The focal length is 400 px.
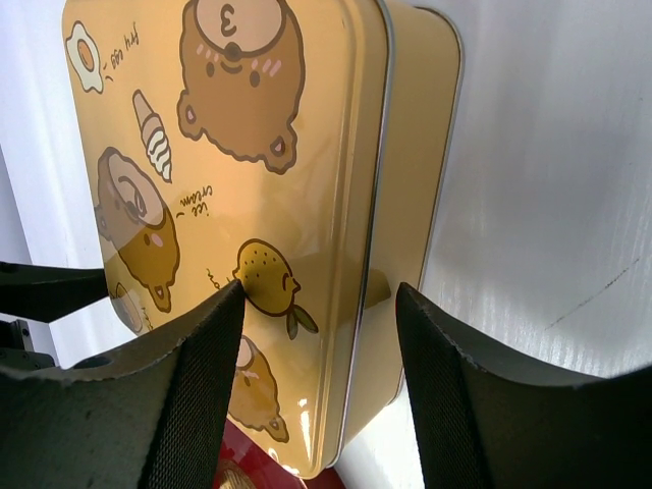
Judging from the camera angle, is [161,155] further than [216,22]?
Yes

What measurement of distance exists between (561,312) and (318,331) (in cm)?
8.3

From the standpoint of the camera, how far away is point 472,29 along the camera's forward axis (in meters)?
0.131

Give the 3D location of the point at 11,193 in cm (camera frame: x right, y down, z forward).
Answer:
(-50.7, -8.2, 63.3)

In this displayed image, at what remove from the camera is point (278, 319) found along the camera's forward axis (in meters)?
0.136

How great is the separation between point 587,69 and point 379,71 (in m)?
0.064

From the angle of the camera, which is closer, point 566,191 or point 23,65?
point 566,191

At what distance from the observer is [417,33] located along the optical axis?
0.111 m

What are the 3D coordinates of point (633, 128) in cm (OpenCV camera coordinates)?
(8.6, -3.2, 11.0)

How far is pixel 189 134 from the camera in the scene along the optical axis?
139 mm

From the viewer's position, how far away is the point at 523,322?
0.145 meters

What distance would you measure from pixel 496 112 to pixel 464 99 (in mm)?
12

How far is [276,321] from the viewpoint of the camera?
13.7 centimetres

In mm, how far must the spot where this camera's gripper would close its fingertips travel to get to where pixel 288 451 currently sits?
65

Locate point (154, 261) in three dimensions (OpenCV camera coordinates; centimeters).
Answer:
(-8.2, 0.8, 18.8)

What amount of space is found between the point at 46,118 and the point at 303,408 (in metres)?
0.443

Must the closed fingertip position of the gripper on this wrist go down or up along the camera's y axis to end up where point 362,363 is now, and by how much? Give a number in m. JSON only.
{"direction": "down", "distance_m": 0.025}

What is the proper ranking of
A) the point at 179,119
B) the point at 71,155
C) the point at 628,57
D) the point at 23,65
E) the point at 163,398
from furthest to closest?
1. the point at 23,65
2. the point at 71,155
3. the point at 179,119
4. the point at 628,57
5. the point at 163,398

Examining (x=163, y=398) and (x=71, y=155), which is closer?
(x=163, y=398)

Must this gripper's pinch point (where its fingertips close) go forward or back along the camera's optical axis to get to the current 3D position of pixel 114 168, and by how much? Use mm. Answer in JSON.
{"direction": "forward", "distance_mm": 39}

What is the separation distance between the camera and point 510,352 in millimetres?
85

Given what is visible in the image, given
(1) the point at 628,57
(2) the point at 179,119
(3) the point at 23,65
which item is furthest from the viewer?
(3) the point at 23,65

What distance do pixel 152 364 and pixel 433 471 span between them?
0.070 m

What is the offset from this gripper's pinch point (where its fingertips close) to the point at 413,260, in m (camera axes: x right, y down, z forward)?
(0.035, -0.012, 0.002)

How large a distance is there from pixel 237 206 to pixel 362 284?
0.049 meters

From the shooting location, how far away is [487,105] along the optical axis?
13.4 centimetres

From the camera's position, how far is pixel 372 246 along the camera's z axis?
124 millimetres
